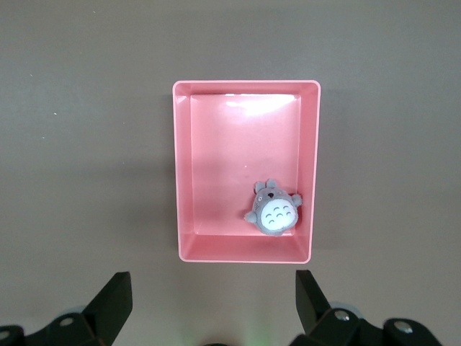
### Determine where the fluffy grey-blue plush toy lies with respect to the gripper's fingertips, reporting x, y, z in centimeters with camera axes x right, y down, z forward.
[9.0, 1.2, 35.5]

